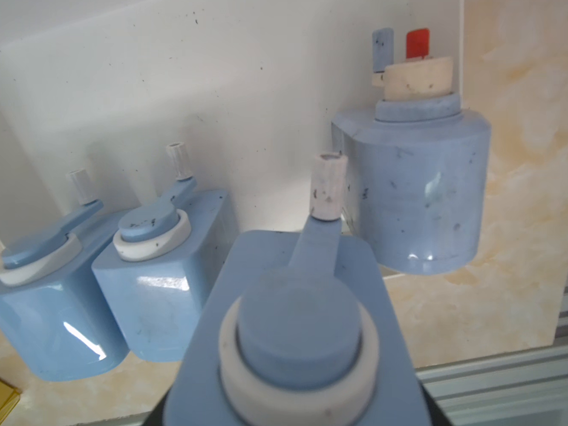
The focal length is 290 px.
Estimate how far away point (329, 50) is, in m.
0.168
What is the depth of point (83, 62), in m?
0.169
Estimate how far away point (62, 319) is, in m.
0.144
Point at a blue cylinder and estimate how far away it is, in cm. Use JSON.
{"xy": [416, 146], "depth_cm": 10.4}
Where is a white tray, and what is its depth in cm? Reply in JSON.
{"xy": [92, 63], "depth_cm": 16.9}
